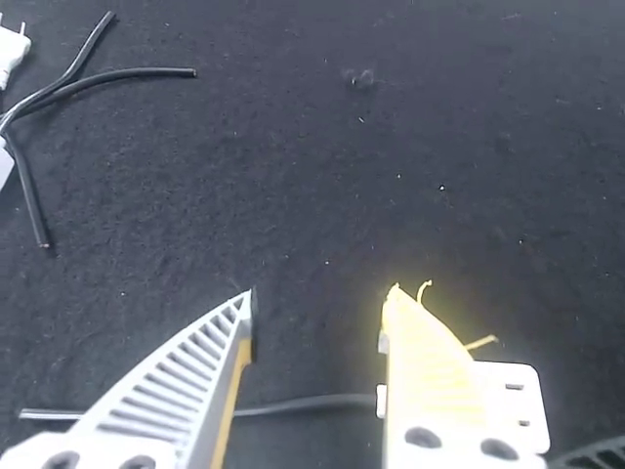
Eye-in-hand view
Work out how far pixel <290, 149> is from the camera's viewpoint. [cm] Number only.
24.5
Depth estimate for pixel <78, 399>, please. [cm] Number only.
17.1
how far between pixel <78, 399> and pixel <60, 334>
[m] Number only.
0.029
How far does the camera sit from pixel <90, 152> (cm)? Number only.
23.9
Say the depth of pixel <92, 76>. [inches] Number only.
10.7
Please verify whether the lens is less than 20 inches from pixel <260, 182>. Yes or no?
Yes.
